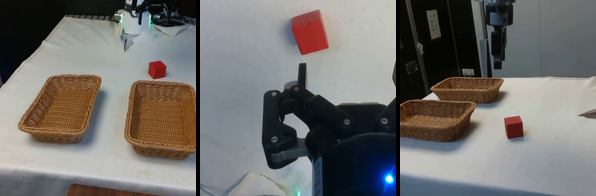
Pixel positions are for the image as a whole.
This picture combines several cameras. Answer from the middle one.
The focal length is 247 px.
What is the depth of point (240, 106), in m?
0.537
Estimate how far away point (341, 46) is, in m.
0.465
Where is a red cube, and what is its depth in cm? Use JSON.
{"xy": [310, 32], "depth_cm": 39.4}
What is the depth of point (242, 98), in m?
0.524
